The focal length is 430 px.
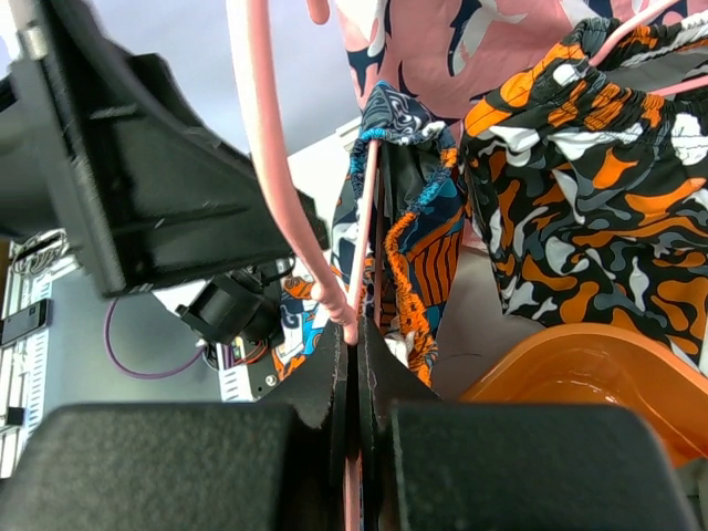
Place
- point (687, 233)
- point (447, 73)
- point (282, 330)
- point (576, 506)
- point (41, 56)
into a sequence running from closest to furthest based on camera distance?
point (576, 506)
point (41, 56)
point (687, 233)
point (447, 73)
point (282, 330)

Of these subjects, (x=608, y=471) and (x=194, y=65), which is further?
(x=194, y=65)

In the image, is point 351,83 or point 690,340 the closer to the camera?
point 690,340

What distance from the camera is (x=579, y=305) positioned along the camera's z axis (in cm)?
39.8

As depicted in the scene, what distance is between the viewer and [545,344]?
1.055ft

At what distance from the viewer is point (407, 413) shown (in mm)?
34

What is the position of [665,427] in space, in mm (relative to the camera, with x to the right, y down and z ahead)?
(262, 135, 366)

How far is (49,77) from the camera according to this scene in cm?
14.6

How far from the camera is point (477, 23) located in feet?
1.20

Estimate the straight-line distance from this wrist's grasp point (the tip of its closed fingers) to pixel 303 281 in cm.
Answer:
45.0

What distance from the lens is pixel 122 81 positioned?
0.14 meters

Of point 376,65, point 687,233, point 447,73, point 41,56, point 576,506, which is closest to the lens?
point 576,506

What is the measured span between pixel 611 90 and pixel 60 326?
863mm

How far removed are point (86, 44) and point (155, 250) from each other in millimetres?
69

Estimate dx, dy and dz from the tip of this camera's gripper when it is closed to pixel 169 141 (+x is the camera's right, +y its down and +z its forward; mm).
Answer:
(-65, -65, 3)

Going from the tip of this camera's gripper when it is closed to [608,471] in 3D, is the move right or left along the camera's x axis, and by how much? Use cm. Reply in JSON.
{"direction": "right", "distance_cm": 2.0}

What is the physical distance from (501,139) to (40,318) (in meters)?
0.85

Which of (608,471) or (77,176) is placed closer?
(608,471)

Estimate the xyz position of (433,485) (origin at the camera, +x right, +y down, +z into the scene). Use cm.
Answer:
(0.5, 1.5, 3.0)

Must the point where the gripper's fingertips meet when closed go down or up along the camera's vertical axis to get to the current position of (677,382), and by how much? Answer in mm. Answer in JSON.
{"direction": "down", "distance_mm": 58}

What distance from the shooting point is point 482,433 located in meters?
0.03

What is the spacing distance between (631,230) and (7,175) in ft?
1.15

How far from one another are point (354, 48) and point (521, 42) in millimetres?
164

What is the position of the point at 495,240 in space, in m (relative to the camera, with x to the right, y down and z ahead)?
(0.102, -0.022, 0.324)

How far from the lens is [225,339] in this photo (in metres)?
0.49

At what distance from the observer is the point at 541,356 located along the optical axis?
34.3 centimetres

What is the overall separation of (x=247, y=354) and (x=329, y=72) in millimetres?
422
